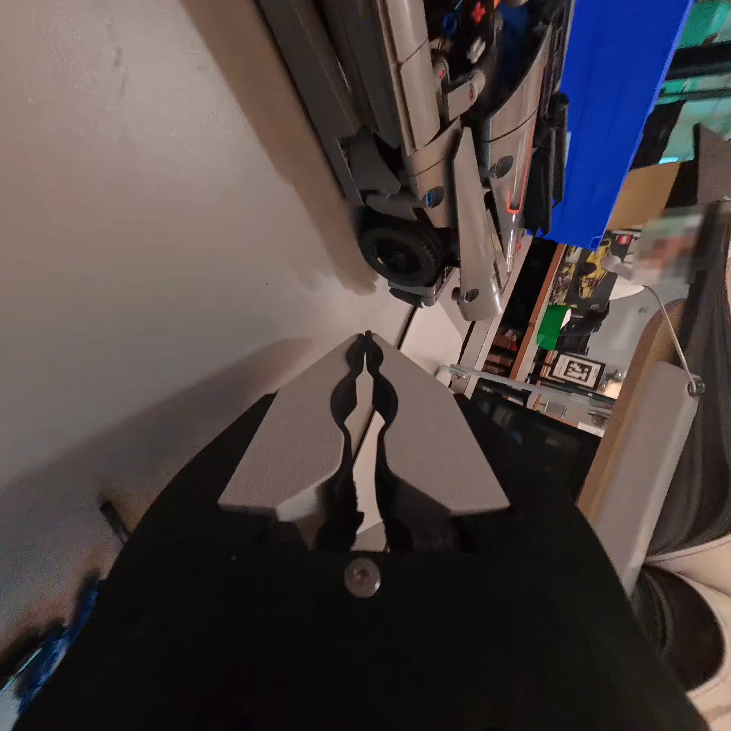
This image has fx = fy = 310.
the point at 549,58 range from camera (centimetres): 11.5
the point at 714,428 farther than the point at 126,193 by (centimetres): 9.3
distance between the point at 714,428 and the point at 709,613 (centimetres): 9.5
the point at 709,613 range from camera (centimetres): 15.3
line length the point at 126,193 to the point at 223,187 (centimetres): 2.9
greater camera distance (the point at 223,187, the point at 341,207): point at 341,207
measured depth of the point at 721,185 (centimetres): 21.7
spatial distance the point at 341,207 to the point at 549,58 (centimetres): 9.6
